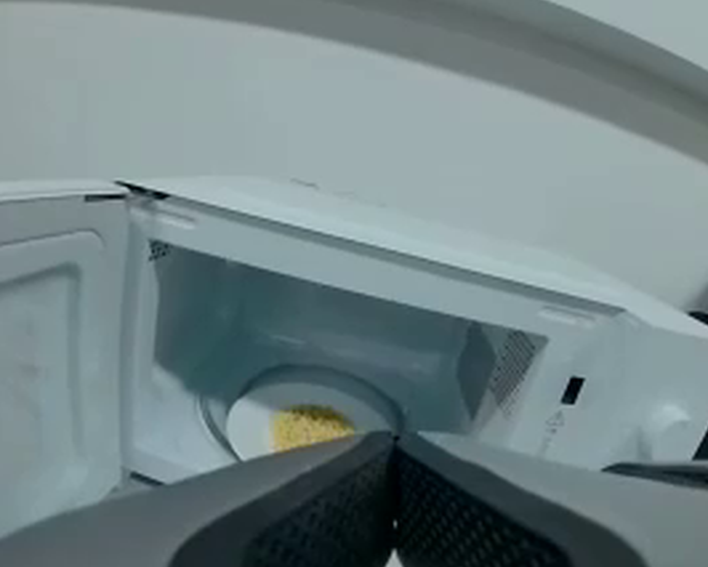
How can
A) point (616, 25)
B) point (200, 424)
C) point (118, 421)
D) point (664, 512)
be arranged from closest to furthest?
point (664, 512), point (118, 421), point (200, 424), point (616, 25)

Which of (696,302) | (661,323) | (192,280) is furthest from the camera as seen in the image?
(696,302)

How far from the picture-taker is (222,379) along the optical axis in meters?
0.424

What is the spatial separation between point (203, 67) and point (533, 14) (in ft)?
2.596

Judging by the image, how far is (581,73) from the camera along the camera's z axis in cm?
79.0

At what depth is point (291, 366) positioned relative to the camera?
49.1cm

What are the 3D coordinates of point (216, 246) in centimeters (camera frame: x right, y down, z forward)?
(-8.7, -2.3, 25.1)

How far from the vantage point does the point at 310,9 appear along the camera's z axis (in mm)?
830

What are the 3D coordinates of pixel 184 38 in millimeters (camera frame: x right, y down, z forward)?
(-439, -605, 877)

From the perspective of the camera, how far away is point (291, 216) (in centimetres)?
24.1

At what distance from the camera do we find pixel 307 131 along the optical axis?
90.9cm

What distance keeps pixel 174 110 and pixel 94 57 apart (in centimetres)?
31.2

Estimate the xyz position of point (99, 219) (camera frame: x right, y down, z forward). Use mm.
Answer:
(-147, -34, 213)

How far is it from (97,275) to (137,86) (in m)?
0.953

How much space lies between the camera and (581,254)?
903 millimetres

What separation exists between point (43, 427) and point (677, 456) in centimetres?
41.6

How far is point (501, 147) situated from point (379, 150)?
0.950 ft

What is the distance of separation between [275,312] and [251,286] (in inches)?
1.91

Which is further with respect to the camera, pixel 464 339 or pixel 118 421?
pixel 464 339

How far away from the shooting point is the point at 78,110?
37.58 inches

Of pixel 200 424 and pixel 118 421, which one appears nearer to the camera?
pixel 118 421

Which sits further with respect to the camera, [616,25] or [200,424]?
[616,25]

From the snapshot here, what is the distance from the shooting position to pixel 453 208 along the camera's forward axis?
916 millimetres
